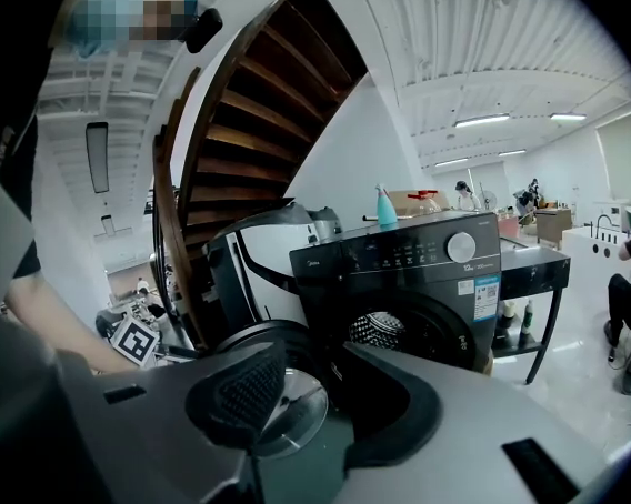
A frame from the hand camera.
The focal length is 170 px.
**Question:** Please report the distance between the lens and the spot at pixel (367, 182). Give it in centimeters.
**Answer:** 169.6 centimeters

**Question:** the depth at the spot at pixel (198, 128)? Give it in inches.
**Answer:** 35.3 inches

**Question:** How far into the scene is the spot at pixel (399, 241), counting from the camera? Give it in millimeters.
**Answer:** 371 millimeters

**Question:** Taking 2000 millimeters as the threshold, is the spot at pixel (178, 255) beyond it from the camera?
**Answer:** No

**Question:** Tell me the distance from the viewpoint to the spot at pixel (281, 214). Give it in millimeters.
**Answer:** 834 millimeters

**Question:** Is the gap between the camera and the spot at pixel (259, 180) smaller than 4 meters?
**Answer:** Yes

